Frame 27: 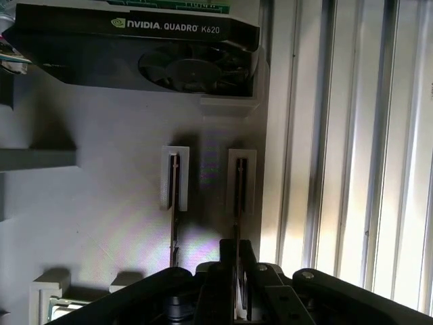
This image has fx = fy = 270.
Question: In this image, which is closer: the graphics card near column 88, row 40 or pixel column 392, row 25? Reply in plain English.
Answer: The graphics card near column 88, row 40, by the look of it.

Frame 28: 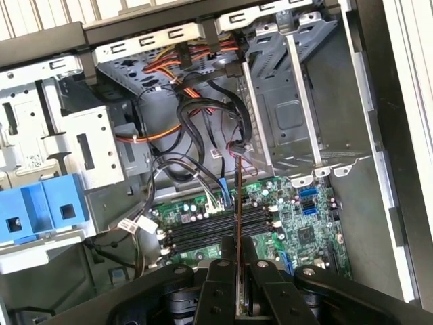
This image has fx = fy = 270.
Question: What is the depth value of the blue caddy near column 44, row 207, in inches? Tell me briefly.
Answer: Estimated at 8 inches.

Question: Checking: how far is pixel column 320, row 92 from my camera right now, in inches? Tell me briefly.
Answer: 13 inches.

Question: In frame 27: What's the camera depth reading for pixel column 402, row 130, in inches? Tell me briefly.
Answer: Somewhere near 7 inches.

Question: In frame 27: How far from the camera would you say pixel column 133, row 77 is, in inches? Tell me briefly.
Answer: About 5 inches.

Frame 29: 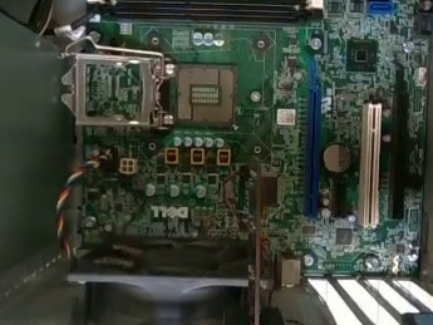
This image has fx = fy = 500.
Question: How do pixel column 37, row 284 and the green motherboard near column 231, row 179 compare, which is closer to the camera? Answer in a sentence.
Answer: Pixel column 37, row 284 is the nearer one.

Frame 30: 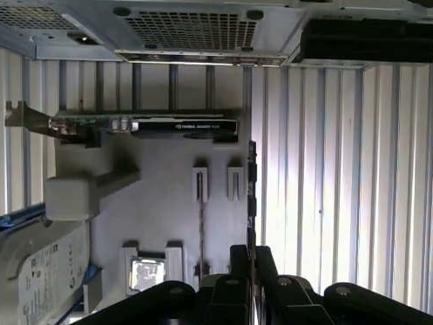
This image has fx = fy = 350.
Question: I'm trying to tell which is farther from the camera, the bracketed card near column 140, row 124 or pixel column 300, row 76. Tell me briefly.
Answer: Looks like pixel column 300, row 76.

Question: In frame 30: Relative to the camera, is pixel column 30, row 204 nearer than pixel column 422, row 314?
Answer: nope

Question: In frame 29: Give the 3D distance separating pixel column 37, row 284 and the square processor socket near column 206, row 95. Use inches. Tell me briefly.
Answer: 7 inches or so.

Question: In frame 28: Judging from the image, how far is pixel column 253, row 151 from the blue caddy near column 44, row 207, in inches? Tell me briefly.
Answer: Straight line: 8 inches.

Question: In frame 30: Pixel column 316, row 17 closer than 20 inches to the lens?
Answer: yep

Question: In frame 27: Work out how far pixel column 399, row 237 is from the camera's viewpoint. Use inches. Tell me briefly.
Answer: 7 inches from the camera.

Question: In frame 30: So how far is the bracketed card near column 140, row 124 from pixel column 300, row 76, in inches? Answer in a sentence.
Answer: That's roughly 7 inches.

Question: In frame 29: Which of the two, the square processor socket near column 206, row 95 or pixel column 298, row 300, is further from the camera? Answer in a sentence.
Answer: My answer is the square processor socket near column 206, row 95.

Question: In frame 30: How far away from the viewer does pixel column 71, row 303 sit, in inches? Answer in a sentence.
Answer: Pixel column 71, row 303 sits about 13 inches away.

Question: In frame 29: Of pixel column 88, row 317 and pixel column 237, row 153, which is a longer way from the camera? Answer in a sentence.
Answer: Pixel column 237, row 153 is farther.

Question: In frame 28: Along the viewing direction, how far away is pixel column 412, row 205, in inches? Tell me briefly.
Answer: Estimated at 8 inches.

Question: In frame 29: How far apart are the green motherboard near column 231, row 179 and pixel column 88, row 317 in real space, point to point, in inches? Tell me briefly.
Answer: Estimated: 6 inches.

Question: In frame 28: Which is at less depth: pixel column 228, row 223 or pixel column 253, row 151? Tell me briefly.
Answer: Pixel column 253, row 151, it seems.

